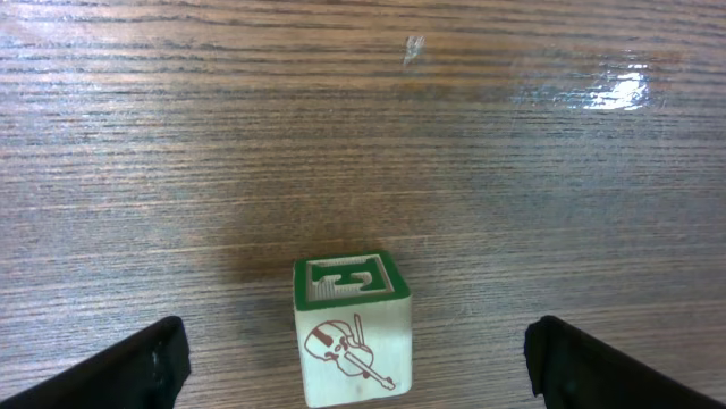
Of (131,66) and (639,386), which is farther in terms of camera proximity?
(131,66)

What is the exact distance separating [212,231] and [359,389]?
0.201 ft

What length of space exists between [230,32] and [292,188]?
4.4 centimetres

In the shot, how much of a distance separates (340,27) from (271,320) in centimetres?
9.2

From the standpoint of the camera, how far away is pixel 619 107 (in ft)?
0.39

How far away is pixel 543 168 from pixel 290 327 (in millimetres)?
99

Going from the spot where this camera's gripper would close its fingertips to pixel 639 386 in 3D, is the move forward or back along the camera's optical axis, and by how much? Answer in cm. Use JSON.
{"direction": "back", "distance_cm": 3.3}

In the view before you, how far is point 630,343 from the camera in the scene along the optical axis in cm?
15.3

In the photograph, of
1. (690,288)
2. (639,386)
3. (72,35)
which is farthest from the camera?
(690,288)

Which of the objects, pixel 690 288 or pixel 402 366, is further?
pixel 690 288

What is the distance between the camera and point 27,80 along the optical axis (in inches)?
3.56

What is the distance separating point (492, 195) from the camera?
4.78 inches

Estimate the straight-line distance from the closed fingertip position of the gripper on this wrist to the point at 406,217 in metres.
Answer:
0.04

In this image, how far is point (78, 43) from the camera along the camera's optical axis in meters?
0.09

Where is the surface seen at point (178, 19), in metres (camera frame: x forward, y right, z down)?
(0.092, -0.047, -0.047)

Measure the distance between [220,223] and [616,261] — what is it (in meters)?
0.14

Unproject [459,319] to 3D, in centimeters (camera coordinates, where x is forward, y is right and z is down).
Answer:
(13.4, 3.5, 4.1)

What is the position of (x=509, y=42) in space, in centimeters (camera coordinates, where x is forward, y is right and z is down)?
(10.8, 4.3, -4.8)

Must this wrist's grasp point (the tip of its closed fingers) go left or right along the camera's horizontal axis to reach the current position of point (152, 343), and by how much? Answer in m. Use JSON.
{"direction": "left", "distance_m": 0.046}

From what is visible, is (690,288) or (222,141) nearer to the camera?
(222,141)

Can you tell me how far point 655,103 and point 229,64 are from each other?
0.14 m

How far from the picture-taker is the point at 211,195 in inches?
4.18

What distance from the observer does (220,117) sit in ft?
0.33

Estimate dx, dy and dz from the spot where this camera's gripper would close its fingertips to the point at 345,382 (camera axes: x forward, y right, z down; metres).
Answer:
(0.002, -0.004, 0.013)

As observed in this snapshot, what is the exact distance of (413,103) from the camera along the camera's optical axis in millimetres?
108

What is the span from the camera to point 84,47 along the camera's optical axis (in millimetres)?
90

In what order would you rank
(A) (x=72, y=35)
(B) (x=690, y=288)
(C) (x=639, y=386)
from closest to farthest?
(C) (x=639, y=386) < (A) (x=72, y=35) < (B) (x=690, y=288)
